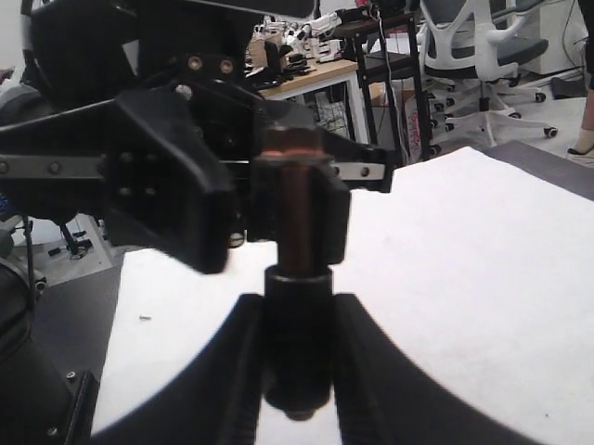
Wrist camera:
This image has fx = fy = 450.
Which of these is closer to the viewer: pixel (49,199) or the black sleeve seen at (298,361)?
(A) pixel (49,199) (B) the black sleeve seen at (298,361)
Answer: B
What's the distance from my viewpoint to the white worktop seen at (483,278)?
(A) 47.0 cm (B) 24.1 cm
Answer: A
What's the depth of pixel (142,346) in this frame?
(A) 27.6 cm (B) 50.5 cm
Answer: B
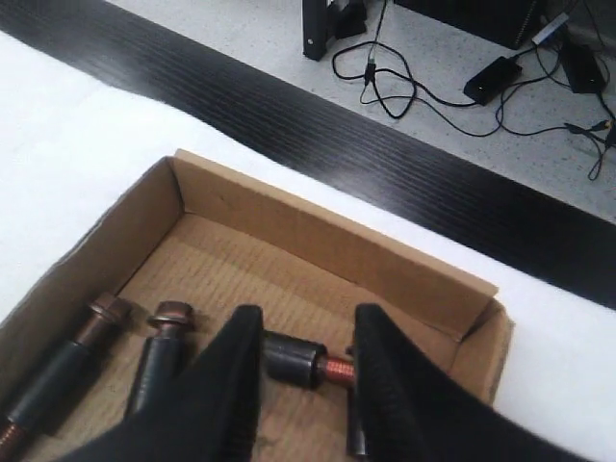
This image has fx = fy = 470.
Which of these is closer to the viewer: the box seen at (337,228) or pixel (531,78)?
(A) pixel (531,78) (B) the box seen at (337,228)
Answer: B
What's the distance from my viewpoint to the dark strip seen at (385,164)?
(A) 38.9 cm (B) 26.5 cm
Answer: B
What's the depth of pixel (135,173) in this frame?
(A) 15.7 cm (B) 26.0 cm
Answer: B
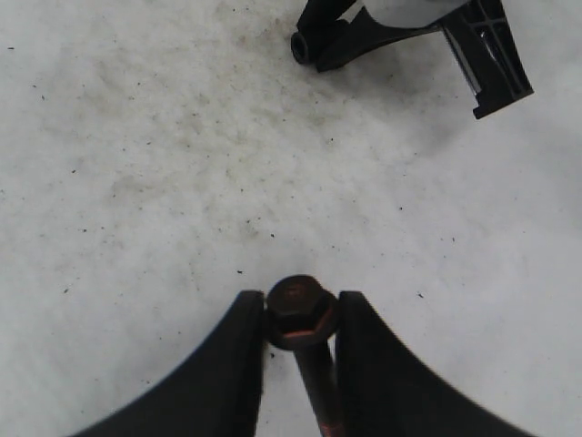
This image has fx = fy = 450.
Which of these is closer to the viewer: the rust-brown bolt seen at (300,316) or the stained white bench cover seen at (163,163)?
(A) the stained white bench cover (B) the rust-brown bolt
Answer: B
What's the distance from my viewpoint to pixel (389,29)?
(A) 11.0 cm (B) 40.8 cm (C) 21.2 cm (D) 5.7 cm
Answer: C
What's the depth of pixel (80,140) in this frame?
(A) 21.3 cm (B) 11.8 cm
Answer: A
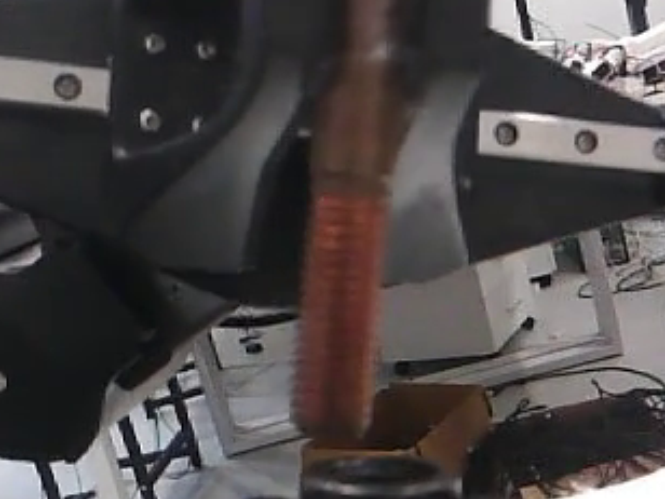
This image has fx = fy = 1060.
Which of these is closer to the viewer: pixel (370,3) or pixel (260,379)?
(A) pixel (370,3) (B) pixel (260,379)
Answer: A
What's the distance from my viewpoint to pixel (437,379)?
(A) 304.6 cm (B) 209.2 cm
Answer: A
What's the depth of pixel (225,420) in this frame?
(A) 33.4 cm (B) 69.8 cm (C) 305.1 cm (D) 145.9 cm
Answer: C
